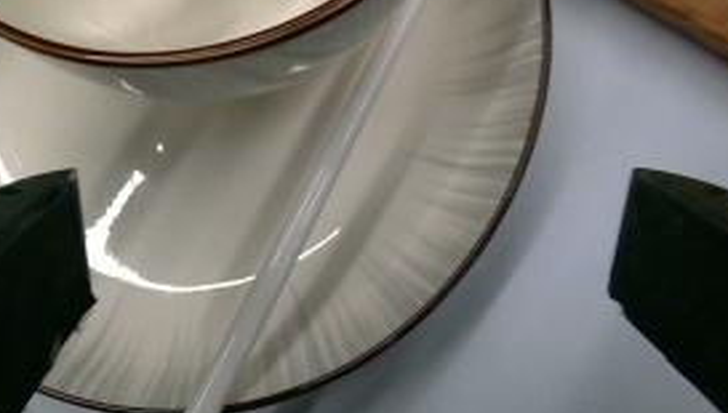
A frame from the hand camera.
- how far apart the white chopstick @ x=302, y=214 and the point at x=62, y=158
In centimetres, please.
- 7 centimetres.
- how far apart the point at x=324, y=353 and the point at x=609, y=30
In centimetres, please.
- 12 centimetres.
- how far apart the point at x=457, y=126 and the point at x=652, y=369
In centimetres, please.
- 8 centimetres.
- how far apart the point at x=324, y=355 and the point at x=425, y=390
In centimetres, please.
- 4 centimetres.
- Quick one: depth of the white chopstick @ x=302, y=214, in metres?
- 0.16 metres.
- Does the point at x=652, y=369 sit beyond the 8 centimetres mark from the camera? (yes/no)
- Yes.
